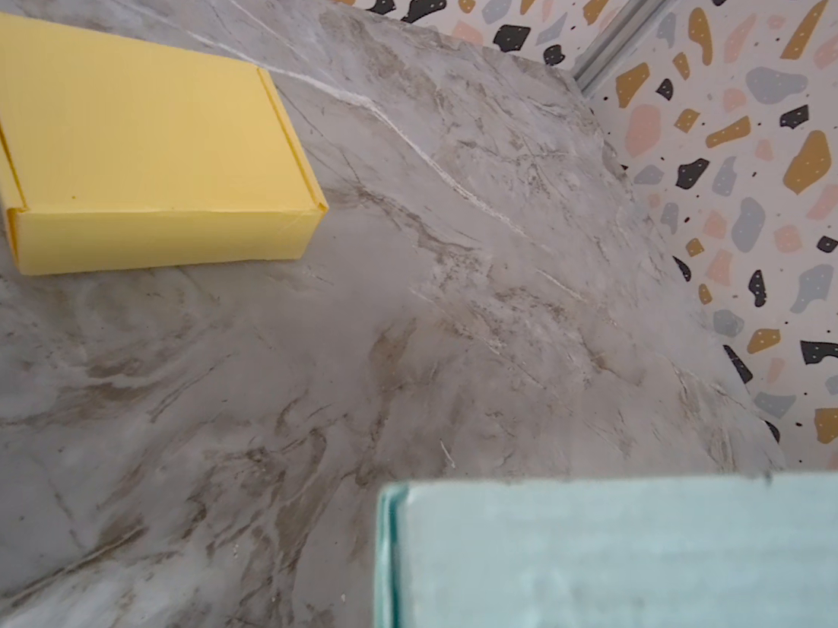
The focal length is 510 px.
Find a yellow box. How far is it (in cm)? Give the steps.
Pixel: (141, 146)
Edge pixels: (127, 38), (142, 267)
Size in pixels = √((142 − 127)² + (267 − 38)²) = 229 px
True size ≈ 11.1 cm
Depth = focal length × true size ÷ size in pixels = 510 × 11.1 ÷ 229 = 24.7 cm
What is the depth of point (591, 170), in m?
0.629
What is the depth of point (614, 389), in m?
0.468
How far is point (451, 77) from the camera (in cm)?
52.9
